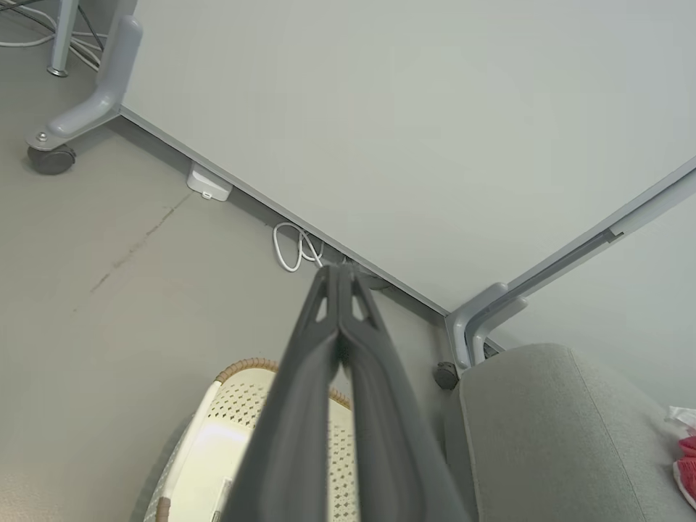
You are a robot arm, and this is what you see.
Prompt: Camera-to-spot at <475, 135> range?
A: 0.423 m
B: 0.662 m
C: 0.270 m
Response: B

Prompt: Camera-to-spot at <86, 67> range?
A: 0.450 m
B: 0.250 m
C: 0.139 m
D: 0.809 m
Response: D

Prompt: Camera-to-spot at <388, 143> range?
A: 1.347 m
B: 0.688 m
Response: B

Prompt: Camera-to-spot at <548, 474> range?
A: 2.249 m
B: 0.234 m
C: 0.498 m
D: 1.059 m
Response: C

